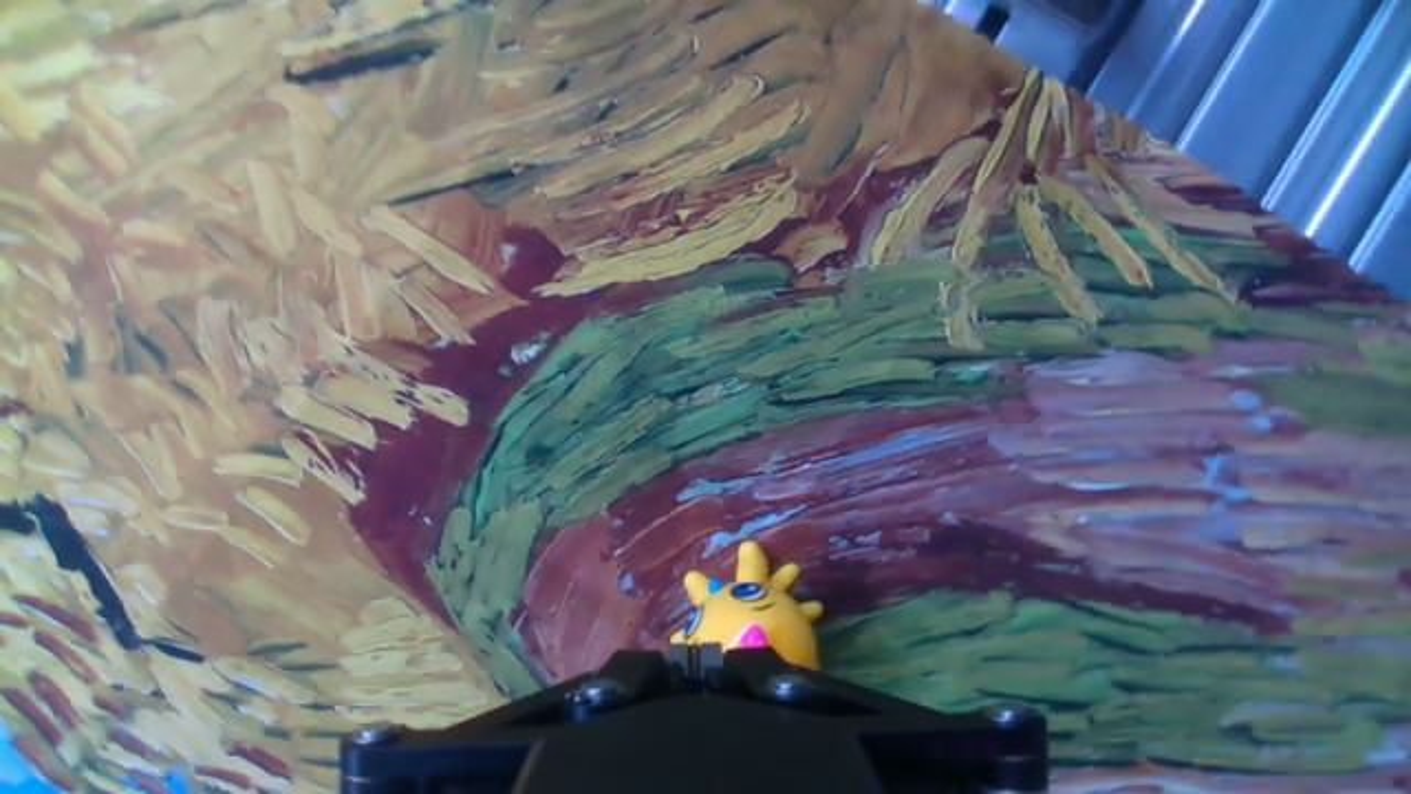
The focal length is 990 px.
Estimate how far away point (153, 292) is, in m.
0.394
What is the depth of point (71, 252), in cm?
39.5
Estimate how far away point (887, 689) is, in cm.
38.3
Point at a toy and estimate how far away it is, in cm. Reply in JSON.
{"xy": [746, 616], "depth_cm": 31.9}
